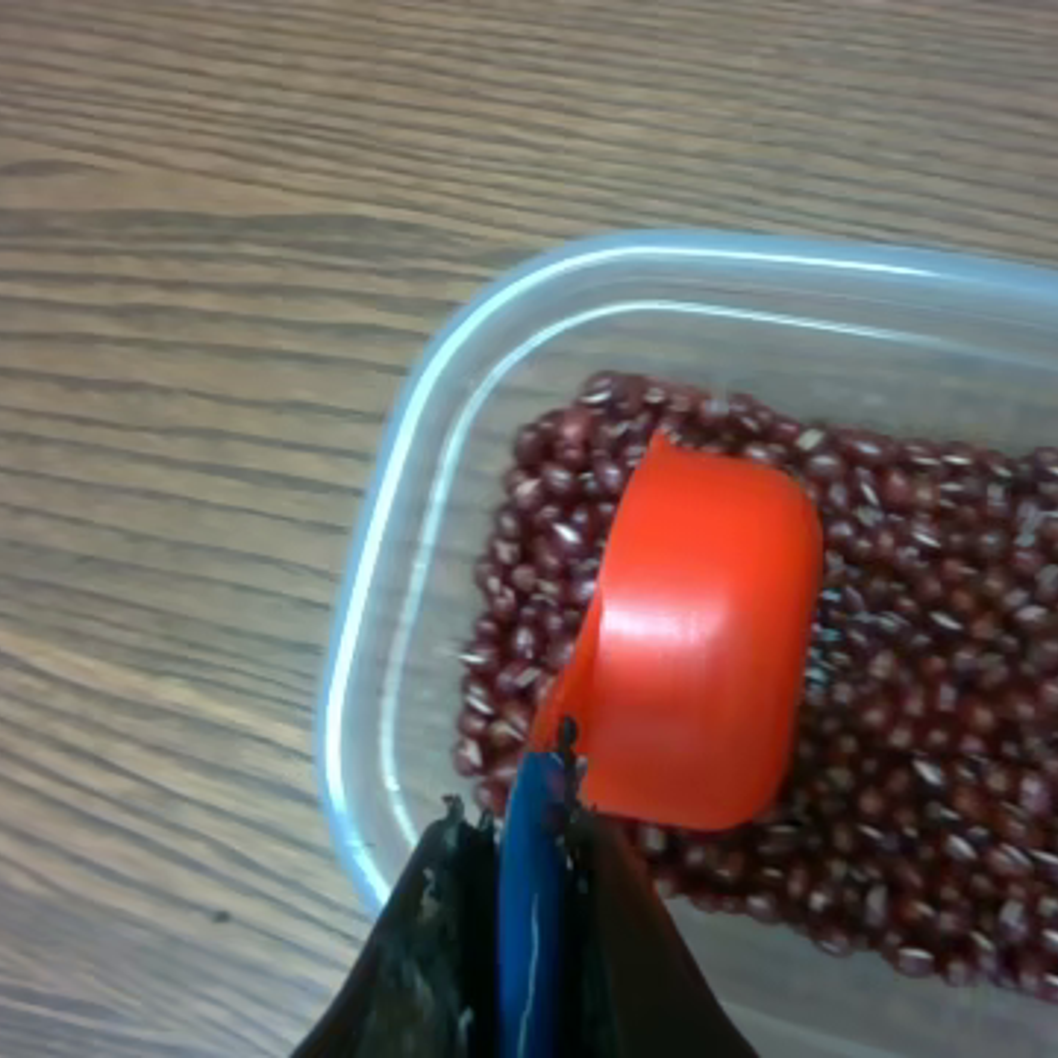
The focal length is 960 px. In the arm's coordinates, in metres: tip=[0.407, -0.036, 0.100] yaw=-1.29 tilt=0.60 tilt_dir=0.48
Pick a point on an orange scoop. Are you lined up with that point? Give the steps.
Orange scoop: at (677, 680)
Going straight down, the gripper lands at: (626, 770)
Gap right in the picture ~ 0.012 m
Gap up in the picture ~ 0.019 m
Picture right, in the arm's axes = (cos(yaw), sin(yaw)) = (cos(-1.29), sin(-1.29)) = (0.277, -0.961)
Picture up, in the arm's axes = (-sin(yaw), cos(yaw)) = (0.961, 0.277)
Move = gap right * picture right + gap up * picture up = 0.012 * (0.277, -0.961) + 0.019 * (0.961, 0.277) = (0.022, -0.006) m
Goal = tip + move = (0.407, -0.036) + (0.022, -0.006) = (0.429, -0.042) m
Length of the move = sqrt(0.022**2 + (-0.006)**2) = 0.023 m
Lined up (within 0.02 m)? 0.023 >= 0.02, so no
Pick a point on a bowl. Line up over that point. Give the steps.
Bowl: at (921, 342)
Going straight down, the gripper lands at: (626, 770)
Gap right in the picture ~ 0.048 m
Gap up in the picture ~ 0.067 m
Picture right, in the arm's axes = (cos(yaw), sin(yaw)) = (cos(-1.29), sin(-1.29)) = (0.277, -0.961)
Picture up, in the arm's axes = (-sin(yaw), cos(yaw)) = (0.961, 0.277)
Move = gap right * picture right + gap up * picture up = 0.048 * (0.277, -0.961) + 0.067 * (0.961, 0.277) = (0.078, -0.028) m
Goal = tip + move = (0.407, -0.036) + (0.078, -0.028) = (0.485, -0.064) m
Length of the move = sqrt(0.078**2 + (-0.028)**2) = 0.083 m
Lined up already (within 0.02 m)? 0.083 >= 0.02, so no
